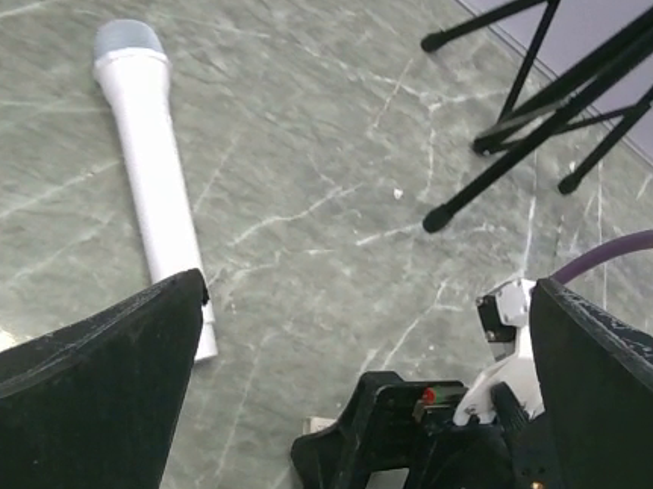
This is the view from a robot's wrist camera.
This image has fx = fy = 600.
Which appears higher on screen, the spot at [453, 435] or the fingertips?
The fingertips are higher in the frame.
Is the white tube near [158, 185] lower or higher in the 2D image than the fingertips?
The white tube near [158, 185] is higher in the 2D image.
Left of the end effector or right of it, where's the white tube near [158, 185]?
Confirmed: left.
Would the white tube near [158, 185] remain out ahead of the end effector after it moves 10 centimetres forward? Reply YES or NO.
YES
